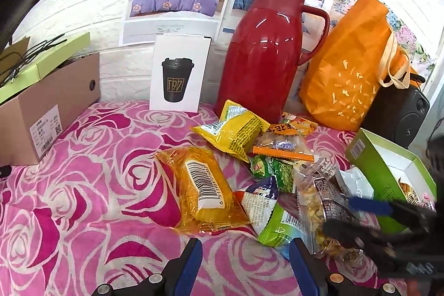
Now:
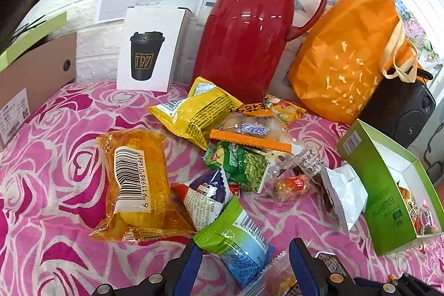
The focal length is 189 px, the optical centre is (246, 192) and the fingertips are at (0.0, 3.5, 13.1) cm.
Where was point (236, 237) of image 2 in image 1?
[286, 231]
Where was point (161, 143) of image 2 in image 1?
[214, 157]
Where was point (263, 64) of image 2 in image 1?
[280, 86]
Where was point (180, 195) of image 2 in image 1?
[238, 198]
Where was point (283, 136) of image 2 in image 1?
[306, 149]
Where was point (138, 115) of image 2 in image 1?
[180, 134]
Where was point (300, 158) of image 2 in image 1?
[318, 165]
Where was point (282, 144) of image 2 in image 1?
[307, 155]
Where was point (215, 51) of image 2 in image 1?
[239, 75]
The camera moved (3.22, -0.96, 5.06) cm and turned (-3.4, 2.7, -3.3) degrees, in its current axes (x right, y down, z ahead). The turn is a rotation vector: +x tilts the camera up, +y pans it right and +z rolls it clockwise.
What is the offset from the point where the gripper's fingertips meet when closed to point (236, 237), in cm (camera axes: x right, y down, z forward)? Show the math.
Match in image 1: (286, 231)
Lens distortion: small
Without the rotation = (286, 231) rotated by (3.4, -2.7, 3.3) degrees = (274, 221)
Parallax in x = 274 - 236 = 38 px
Pixels from centre = 274 - 246 = 28 px
Depth = (focal length · move right - pixels from centre · move ahead) / parallax = (189 · 3.22 - 28 · 5.06) / 38 = (608.58 - 141.68) / 38 = 466.9 / 38 = 12.3 cm
Right of the camera = (x - centre x) · depth / focal length = (236 - 246) · 12.3 / 189 = -0.7 cm
Down from the camera = (y - centre y) · depth / focal length = (237 - 192) · 12.3 / 189 = 2.9 cm
From the fingertips = (right, down, depth) - fingertips = (-0.7, 2.9, 12.3) - (0.0, 3.5, 13.1) = (-0.7, -0.6, -0.8) cm
Would the fingertips close on that exact spot? yes
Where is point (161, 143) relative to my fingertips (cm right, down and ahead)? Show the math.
Match in image 1: (214, 157)
Lens distortion: too large to triangulate
Estimated depth ≈ 14.9 cm
Right of the camera ≈ -7.4 cm
Down from the camera ≈ -4.3 cm
From the fingertips = (right, down, depth) - fingertips = (-7.4, -4.3, 14.9) - (0.0, 3.5, 13.1) = (-7.4, -7.8, 1.8) cm
Would the fingertips close on that exact spot? no
